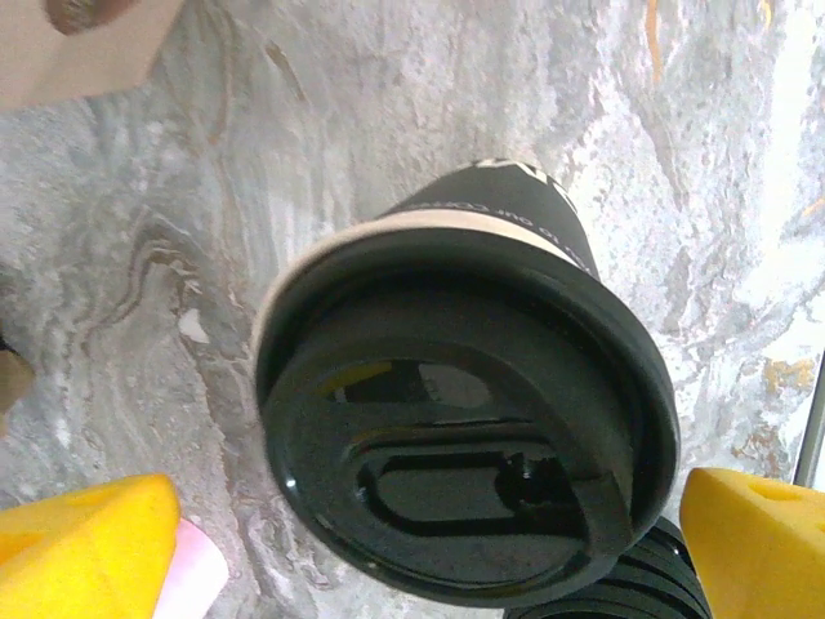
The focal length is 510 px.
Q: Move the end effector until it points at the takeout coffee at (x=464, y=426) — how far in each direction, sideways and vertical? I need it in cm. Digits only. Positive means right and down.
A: [0.6, -1.7]
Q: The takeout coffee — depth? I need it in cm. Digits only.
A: 8.6
